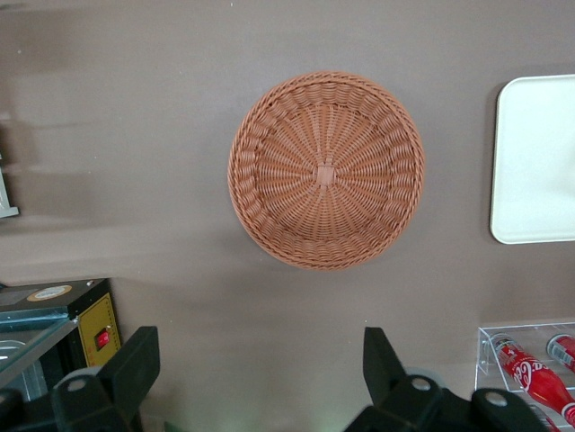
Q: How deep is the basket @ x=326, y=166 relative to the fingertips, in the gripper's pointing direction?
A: Roughly 16.3 inches ahead of the tips.
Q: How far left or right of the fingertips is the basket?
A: It comes to 2.9 inches to the right.
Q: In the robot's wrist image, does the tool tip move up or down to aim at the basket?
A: That's a move up.
